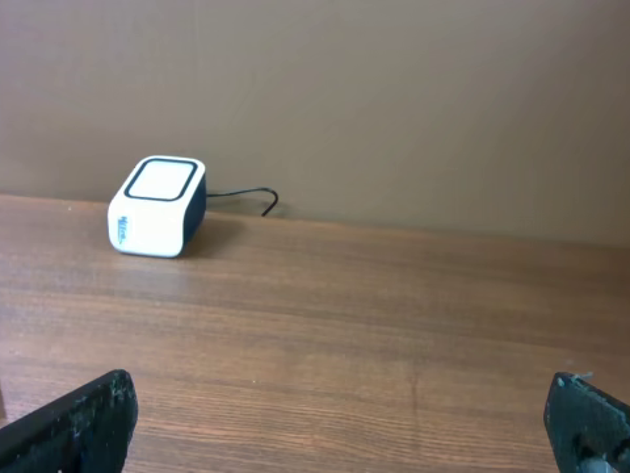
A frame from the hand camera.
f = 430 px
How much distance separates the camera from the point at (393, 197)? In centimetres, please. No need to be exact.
63 cm
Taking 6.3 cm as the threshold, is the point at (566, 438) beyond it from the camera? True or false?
true
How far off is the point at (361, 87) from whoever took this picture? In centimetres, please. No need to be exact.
57 cm
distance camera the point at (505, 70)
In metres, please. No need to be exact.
0.54 m
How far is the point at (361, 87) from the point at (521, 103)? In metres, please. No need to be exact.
0.22 m
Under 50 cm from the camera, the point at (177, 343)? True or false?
true
